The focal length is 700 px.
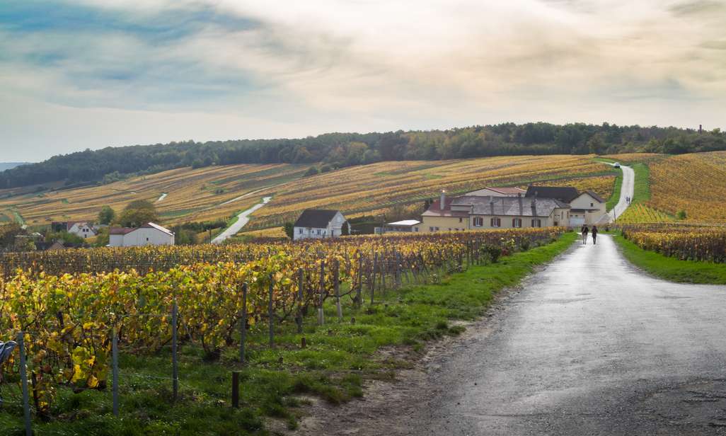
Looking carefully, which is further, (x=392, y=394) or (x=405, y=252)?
(x=405, y=252)

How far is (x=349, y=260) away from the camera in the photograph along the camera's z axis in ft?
81.5

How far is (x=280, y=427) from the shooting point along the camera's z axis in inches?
398

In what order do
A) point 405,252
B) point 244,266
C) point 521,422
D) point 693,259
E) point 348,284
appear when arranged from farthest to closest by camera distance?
point 693,259 > point 405,252 > point 348,284 > point 244,266 > point 521,422

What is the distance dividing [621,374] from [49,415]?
960 centimetres

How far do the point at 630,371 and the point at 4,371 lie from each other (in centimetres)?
1064

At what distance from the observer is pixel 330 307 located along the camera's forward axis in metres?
22.2

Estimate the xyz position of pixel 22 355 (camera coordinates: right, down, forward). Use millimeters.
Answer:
(-4128, 1671, 8523)

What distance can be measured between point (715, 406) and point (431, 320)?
9.06m

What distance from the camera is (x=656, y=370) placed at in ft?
42.7

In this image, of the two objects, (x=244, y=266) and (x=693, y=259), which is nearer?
(x=244, y=266)

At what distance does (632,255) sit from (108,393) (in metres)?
44.0

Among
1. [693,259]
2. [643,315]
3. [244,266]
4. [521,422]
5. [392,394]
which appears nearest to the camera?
[521,422]

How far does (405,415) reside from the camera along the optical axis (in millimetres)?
10938

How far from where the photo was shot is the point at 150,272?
13.3m

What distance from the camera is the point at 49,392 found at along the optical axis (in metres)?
9.27

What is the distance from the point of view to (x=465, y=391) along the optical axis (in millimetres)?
12180

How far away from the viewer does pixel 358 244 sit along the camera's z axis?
48750 mm

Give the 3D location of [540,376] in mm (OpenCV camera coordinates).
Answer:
(3290, 2936, 12977)

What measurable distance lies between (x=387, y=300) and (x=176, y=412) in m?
13.5

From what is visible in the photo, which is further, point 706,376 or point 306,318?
point 306,318

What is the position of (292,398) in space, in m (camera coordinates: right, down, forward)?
(-1.14, 2.91, 11.34)

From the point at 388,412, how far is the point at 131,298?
16.6ft
